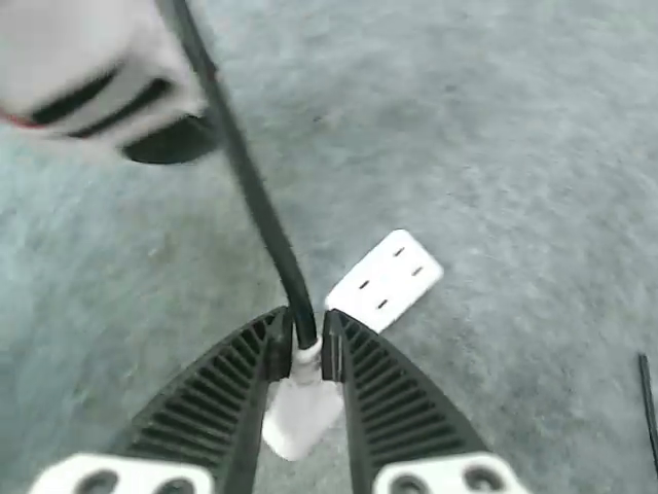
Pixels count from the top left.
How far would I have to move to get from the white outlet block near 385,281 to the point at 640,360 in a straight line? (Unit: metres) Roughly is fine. About 0.14 metres
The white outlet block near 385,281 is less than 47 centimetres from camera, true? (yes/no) Yes
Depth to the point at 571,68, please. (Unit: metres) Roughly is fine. About 0.27 metres
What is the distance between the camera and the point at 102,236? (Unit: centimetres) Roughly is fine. About 22 centimetres
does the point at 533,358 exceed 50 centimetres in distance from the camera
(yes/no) No
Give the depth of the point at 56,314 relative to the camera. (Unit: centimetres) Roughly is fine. About 21 centimetres
